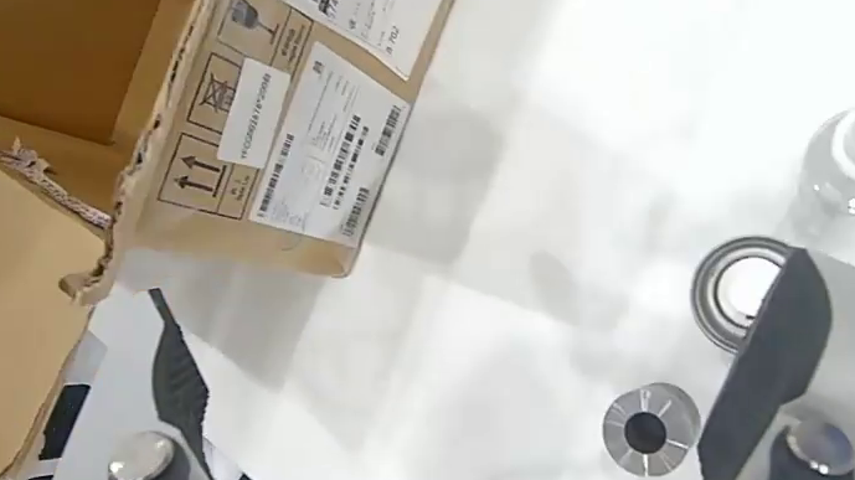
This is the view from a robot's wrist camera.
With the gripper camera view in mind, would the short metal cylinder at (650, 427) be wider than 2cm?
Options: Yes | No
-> Yes
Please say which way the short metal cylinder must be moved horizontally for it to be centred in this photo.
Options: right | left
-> left
